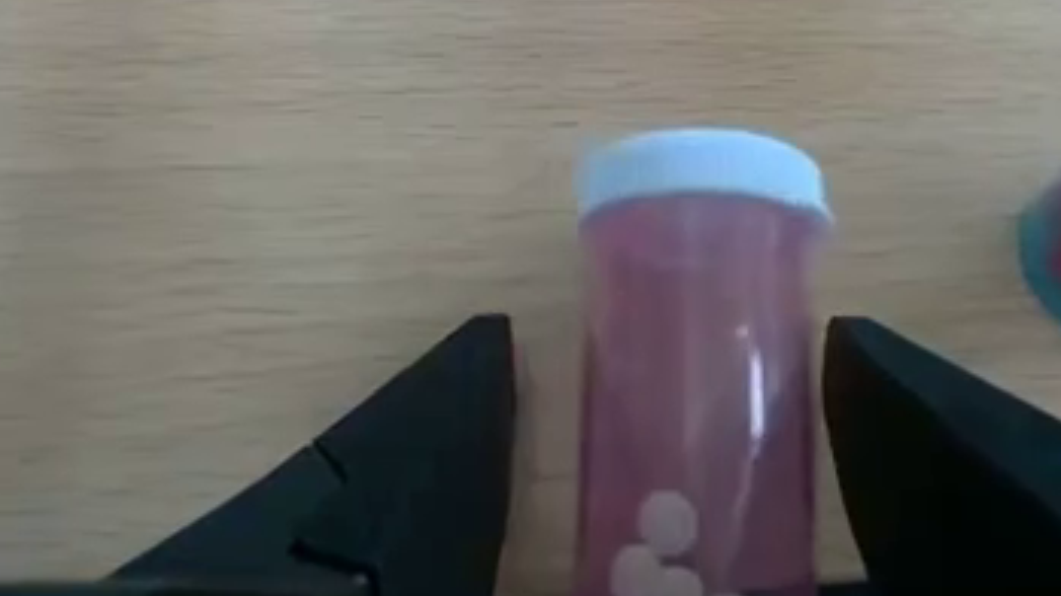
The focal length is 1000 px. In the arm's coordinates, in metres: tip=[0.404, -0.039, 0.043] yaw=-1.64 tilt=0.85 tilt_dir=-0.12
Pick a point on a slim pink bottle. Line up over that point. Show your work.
Slim pink bottle: at (691, 439)
Going straight down, the gripper lands at: (693, 370)
Gap right in the picture ≈ -0.003 m
Gap up in the picture ≈ -0.011 m
Picture right, in the arm's axes = (cos(yaw), sin(yaw)) = (cos(-1.64), sin(-1.64)) = (-0.069, -0.998)
Picture up, in the arm's axes = (-sin(yaw), cos(yaw)) = (0.998, -0.069)
Move = gap right × picture right + gap up × picture up = -0.003 × (-0.069, -0.998) + (-0.011) × (0.998, -0.069) = (-0.011, 0.004) m
New position = tip + move = (0.404, -0.039) + (-0.011, 0.004) = (0.393, -0.035) m
Length of the move = √((-0.011)² + 0.004²) = 0.012 m
Lined up before the move (within 0.02 m)? 0.012 < 0.02, so yes
